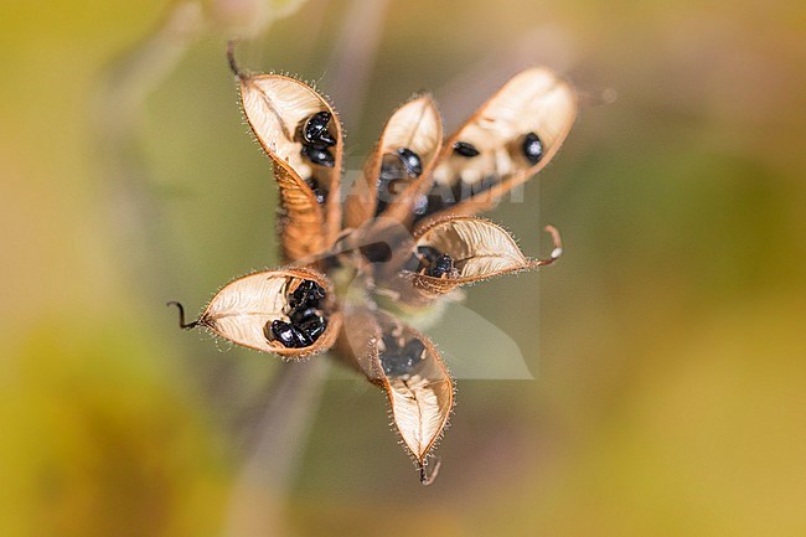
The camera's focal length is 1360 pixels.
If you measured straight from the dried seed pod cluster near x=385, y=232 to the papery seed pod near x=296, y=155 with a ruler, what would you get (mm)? 8 millimeters
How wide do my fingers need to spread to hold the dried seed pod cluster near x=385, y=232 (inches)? 1.0 inches
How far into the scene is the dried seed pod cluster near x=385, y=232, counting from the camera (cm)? 9.5 centimeters
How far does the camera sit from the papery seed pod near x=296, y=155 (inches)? 3.6 inches
